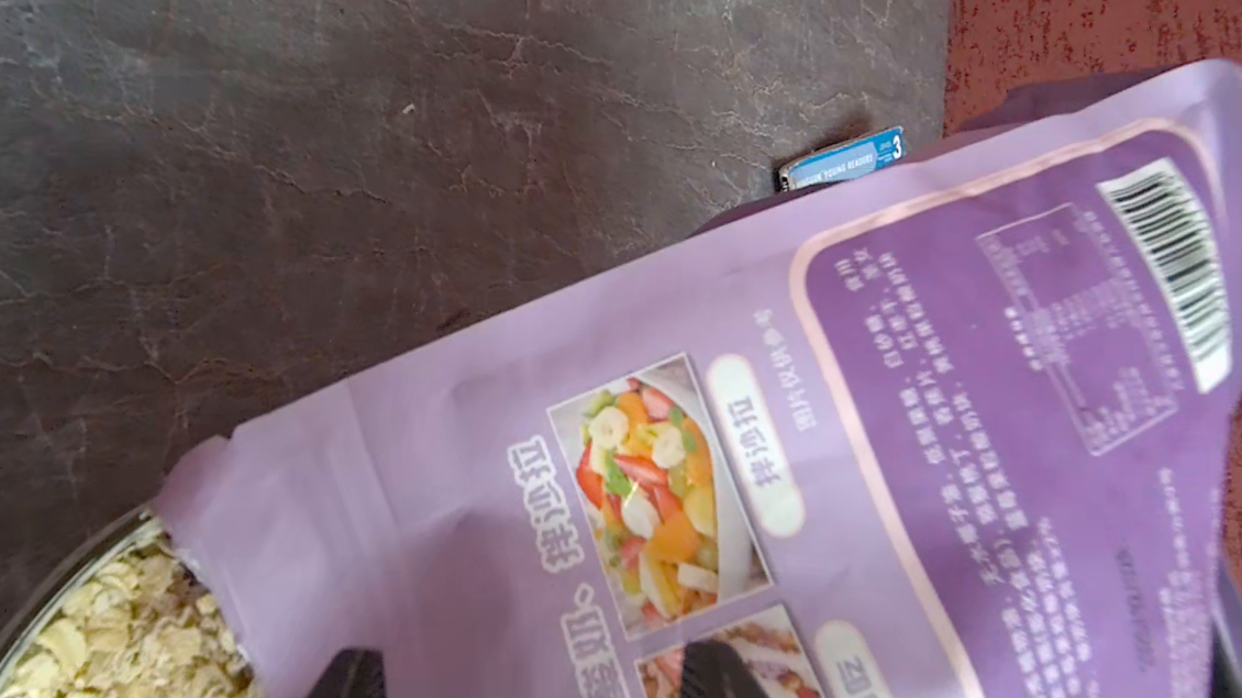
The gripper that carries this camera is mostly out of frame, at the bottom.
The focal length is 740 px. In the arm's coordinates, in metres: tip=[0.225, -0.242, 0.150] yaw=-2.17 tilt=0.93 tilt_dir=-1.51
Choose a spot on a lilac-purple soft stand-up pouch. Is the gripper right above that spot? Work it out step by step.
Lilac-purple soft stand-up pouch: at (853, 442)
Spot straight below the gripper: (346, 591)
Error right in the image ≈ 0.064 m
Error up in the image ≈ 0.022 m
Image right, in the arm's axes = (cos(yaw), sin(yaw)) = (cos(-2.17), sin(-2.17)) = (-0.564, -0.826)
Image up, in the arm's axes = (-sin(yaw), cos(yaw)) = (0.826, -0.564)
Move = error right × image right + error up × image up = 0.064 × (-0.564, -0.826) + 0.022 × (0.826, -0.564) = (-0.018, -0.065) m
New position = tip + move = (0.225, -0.242) + (-0.018, -0.065) = (0.207, -0.307) m
Distance to move = √((-0.018)² + (-0.065)²) = 0.067 m
Lined up (within 0.02 m)? 0.067 ≥ 0.02, so no
